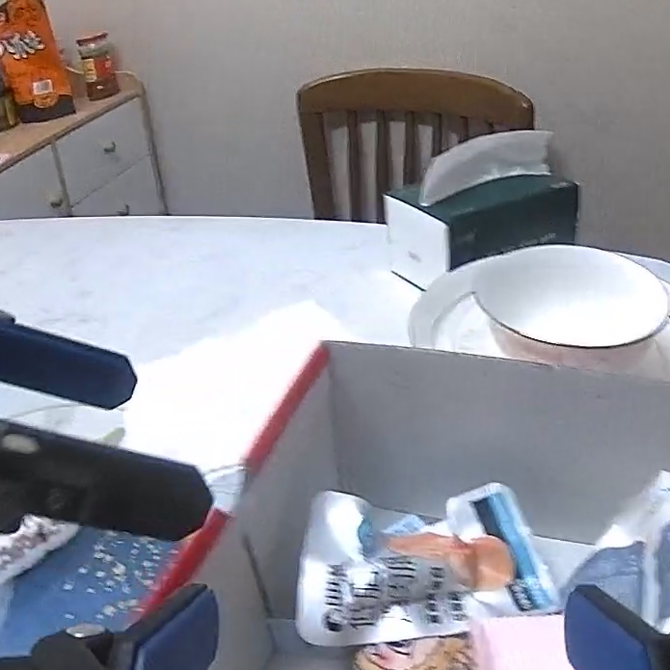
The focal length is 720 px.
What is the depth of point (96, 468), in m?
0.141
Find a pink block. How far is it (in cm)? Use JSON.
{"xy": [524, 669], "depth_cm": 25.8}
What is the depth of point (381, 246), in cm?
66.7
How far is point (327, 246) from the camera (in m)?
0.673
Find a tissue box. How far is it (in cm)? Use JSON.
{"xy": [514, 212], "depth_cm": 55.9}
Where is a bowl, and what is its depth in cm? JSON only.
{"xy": [551, 294], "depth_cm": 44.1}
